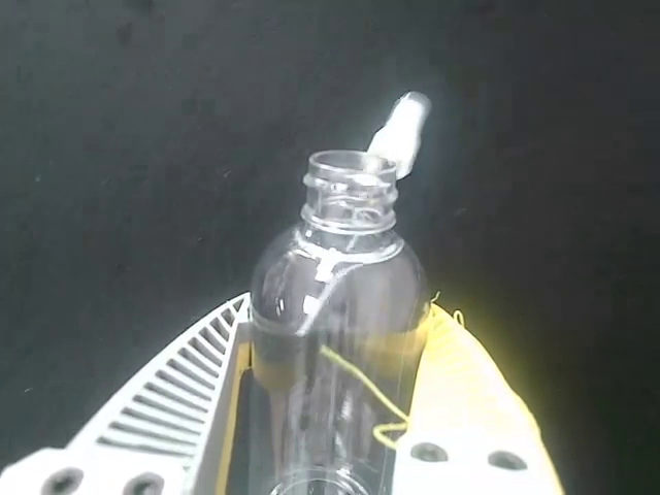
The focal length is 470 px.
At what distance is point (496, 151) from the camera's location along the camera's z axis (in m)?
0.252

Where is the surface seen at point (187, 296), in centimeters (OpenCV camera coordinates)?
(-6.7, 2.8, 24.1)

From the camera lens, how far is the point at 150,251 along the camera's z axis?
0.254 m

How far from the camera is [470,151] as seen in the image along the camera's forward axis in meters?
0.254

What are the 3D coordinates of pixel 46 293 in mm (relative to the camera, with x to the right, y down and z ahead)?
(-145, 27, 252)

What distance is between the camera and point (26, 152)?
0.291 m

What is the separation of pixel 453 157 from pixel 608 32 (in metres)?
0.126

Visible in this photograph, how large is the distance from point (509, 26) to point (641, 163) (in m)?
0.112

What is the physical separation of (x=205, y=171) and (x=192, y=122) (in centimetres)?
3.7

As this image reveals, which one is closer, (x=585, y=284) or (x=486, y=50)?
(x=585, y=284)

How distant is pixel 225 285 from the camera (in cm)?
24.0

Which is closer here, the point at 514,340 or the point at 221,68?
the point at 514,340

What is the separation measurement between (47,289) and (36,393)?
0.178 feet

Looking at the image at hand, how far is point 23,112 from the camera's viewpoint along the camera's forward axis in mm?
305

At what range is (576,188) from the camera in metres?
0.239

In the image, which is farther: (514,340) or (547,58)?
(547,58)

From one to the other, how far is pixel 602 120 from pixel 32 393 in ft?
1.069

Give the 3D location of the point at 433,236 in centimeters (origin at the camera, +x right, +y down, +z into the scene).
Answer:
(5.8, -0.3, 23.4)

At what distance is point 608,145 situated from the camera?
246 millimetres

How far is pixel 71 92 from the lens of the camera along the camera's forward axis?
306 millimetres

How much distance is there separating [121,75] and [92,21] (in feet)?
0.195
